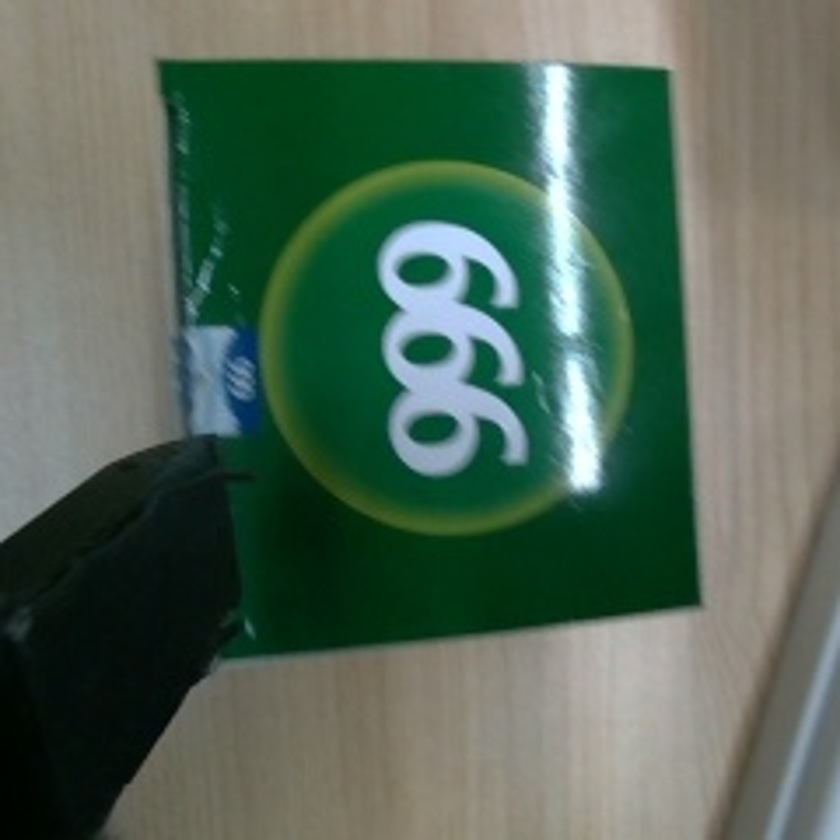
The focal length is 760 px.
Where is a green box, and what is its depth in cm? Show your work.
Pixel: (428, 236)
Endpoints: (414, 65), (452, 631)
Size in the image = sqrt((452 - 414)^2 + (631 - 65)^2) = 567 px
Real size: about 8.2 cm
Depth = focal length * real size / size in the image = 760 * 8.2 / 567 = 11.0 cm
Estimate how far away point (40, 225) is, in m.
0.168
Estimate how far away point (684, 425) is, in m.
0.117
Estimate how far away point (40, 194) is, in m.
0.168
